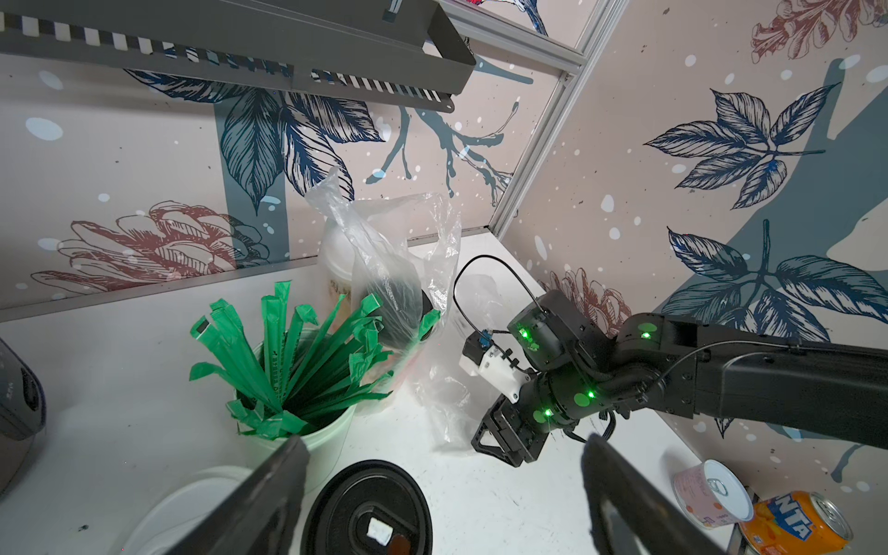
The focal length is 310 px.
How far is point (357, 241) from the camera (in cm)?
29.0
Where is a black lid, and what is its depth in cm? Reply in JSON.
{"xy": [374, 490], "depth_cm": 22.3}
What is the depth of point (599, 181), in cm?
67.5
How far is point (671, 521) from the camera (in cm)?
6.3
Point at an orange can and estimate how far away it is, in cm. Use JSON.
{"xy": [800, 525], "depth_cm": 44.0}
